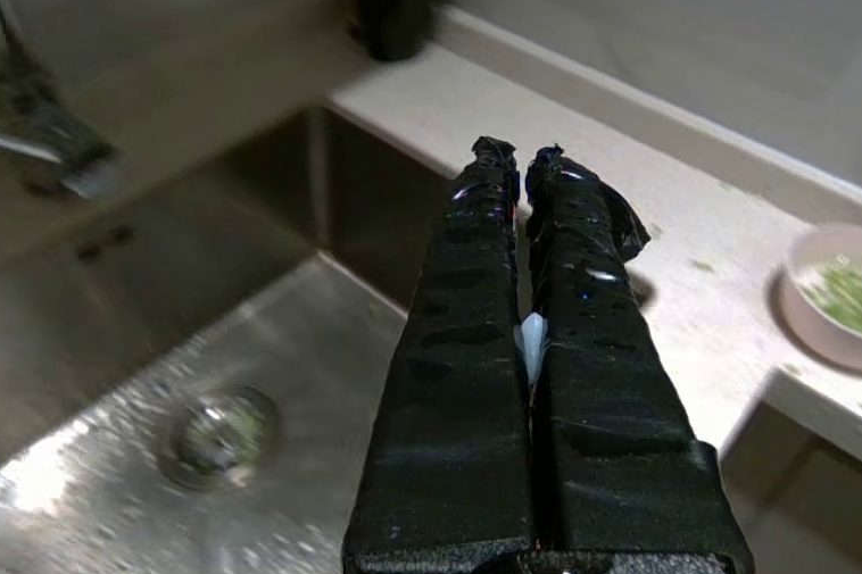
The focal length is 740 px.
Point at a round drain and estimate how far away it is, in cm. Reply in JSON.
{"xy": [222, 433], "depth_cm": 70.6}
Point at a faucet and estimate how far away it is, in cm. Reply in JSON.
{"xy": [65, 152], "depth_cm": 53.7}
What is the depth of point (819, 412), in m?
0.534
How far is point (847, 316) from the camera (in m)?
0.558
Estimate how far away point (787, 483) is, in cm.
59.3
